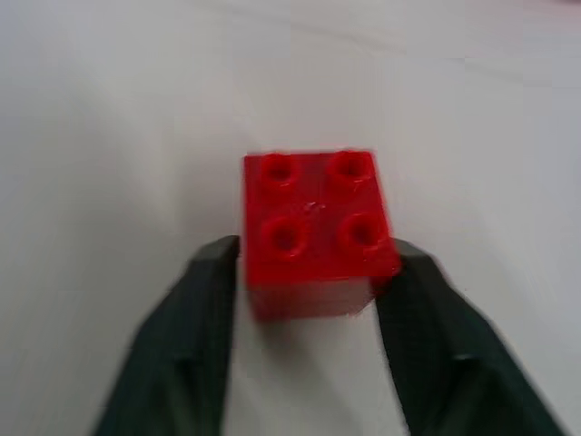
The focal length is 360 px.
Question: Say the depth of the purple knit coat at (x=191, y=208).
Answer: I can't find the purple knit coat in this picture.

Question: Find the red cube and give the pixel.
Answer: (x=313, y=228)

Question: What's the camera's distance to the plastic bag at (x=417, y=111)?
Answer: I can't find the plastic bag in this picture.

